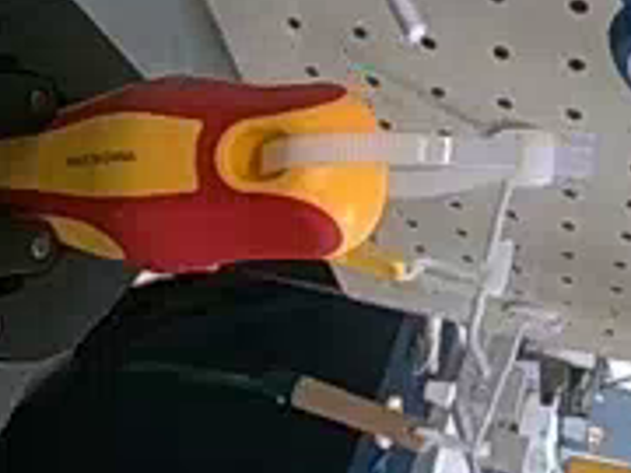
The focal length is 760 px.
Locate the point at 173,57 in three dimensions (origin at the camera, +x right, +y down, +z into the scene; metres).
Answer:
(-0.073, -0.096, 0.426)

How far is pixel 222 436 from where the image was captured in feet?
5.36

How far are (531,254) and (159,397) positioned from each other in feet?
4.62

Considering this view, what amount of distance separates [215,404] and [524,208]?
4.568 feet

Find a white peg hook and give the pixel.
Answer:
(475, 159)

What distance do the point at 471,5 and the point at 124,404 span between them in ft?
5.16

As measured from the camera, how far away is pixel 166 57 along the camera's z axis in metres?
0.43

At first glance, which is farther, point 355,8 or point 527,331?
point 527,331

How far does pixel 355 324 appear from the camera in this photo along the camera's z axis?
170.9 centimetres

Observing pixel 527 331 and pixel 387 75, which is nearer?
pixel 387 75

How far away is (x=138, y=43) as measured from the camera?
1.403 feet

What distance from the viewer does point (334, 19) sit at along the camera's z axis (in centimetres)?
30.0

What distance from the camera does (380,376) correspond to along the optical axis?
5.357 ft

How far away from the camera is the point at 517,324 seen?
1.564ft

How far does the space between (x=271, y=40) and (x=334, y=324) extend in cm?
141.5

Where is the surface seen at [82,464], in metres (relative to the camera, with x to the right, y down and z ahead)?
(-0.440, 0.445, 1.651)

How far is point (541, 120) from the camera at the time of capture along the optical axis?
0.992 ft
